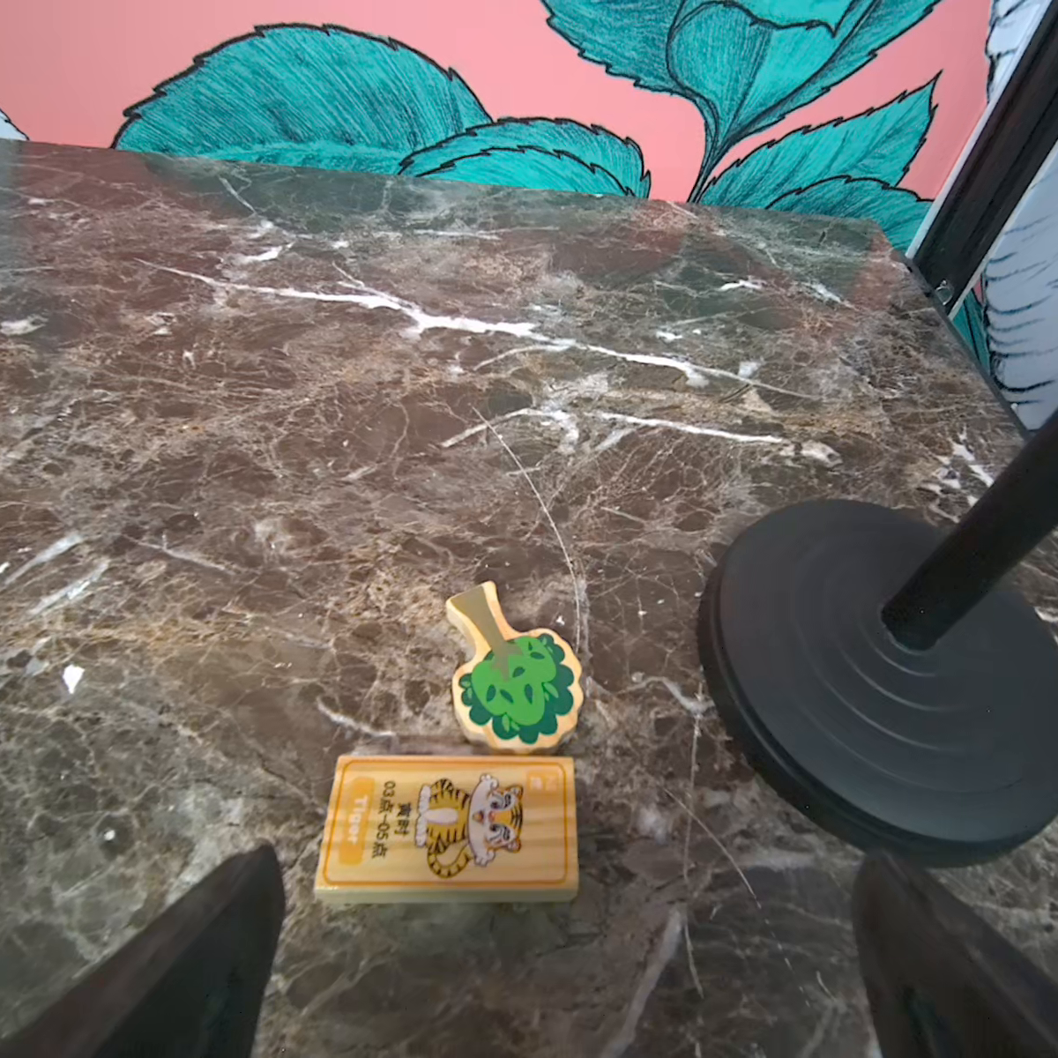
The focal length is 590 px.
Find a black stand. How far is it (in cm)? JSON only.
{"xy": [890, 681], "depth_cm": 18.2}
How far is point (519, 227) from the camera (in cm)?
35.3
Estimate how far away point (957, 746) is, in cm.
17.3
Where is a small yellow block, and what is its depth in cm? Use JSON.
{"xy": [443, 828], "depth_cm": 14.4}
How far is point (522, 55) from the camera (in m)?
0.331
